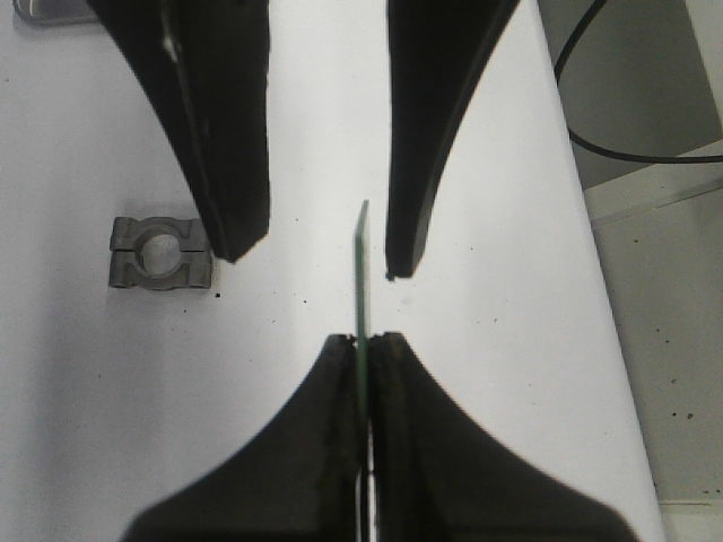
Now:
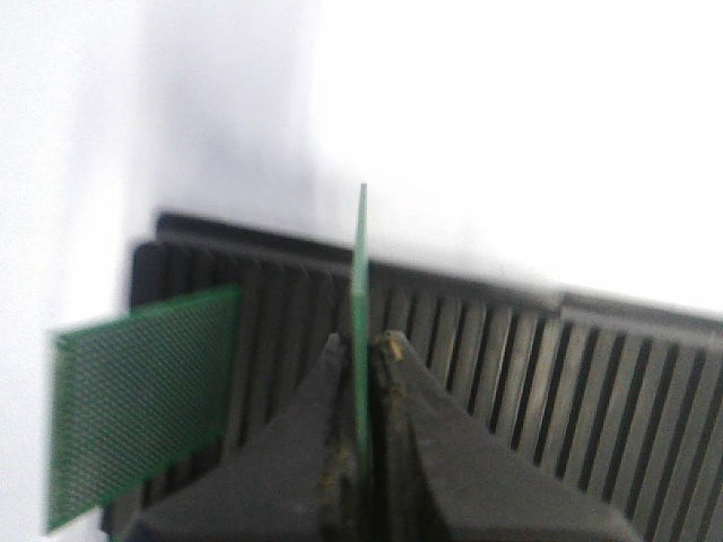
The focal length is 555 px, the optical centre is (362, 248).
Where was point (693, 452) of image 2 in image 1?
out of view
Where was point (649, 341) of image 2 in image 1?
out of view
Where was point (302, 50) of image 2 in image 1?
out of view
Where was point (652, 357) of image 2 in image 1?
out of view
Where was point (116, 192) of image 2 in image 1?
out of view
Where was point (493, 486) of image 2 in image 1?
on the gripper
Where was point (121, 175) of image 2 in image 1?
out of view
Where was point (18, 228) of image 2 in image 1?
out of view
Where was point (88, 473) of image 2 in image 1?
out of view
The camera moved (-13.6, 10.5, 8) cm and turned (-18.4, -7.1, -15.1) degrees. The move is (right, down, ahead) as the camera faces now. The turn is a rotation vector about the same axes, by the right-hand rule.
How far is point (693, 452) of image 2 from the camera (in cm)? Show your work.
In image 1: out of view, so can't triangulate
Depth by eye ≈ 20.2 cm
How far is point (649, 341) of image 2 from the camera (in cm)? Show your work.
In image 1: out of view, so can't triangulate
Depth by eye ≈ 20.2 cm
